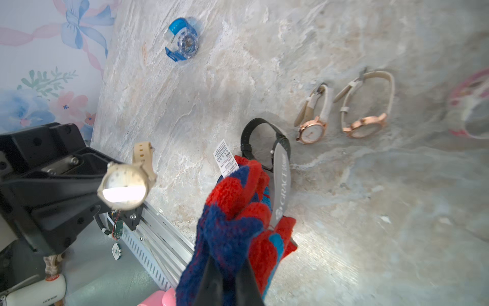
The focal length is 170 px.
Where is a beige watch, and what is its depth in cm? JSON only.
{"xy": [128, 181], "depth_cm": 12.7}
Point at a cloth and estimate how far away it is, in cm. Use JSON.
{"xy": [233, 222], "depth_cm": 7.8}
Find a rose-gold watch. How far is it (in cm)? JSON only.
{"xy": [313, 128], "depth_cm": 20.5}
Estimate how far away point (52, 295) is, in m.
0.57
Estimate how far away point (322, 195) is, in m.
0.21
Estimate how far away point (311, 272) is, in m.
0.22
